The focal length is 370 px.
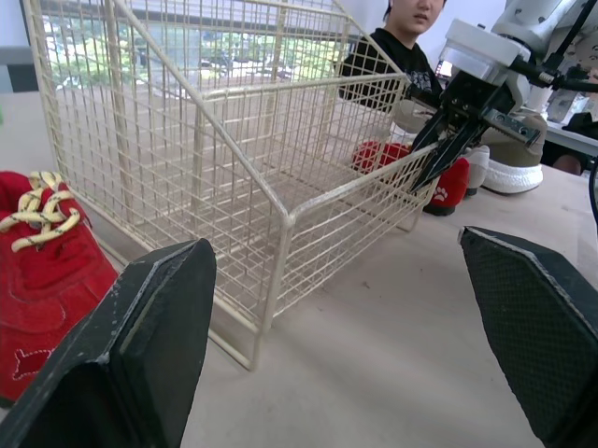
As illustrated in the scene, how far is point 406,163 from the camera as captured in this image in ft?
0.900

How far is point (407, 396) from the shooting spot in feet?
0.703

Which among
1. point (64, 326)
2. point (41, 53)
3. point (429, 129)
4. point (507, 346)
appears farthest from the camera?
point (429, 129)

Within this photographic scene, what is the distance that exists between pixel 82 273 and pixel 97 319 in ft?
0.486

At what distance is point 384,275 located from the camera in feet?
1.017

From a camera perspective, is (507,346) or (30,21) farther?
(30,21)

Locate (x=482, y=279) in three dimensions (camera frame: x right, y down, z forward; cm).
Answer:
(4.4, 1.3, 8.8)

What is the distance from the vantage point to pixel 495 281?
83mm

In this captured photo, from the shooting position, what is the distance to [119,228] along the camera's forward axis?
0.888ft

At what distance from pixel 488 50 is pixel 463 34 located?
21 mm

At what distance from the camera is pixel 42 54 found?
23.7 centimetres

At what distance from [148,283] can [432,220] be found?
15.22 inches

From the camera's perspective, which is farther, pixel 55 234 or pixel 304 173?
pixel 304 173

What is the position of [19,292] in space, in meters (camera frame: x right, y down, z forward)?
(-0.138, 0.033, 0.183)

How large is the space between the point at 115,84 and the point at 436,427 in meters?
0.258

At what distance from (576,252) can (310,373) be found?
1.169 ft

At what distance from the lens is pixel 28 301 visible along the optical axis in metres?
0.179

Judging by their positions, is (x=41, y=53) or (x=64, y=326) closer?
(x=64, y=326)

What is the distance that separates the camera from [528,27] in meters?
0.280

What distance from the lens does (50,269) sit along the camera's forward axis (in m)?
0.186

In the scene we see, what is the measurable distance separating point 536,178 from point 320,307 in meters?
0.451

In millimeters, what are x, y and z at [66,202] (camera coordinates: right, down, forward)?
(-130, -13, 208)

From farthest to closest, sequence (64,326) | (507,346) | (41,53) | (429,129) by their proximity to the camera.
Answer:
(429,129), (41,53), (64,326), (507,346)
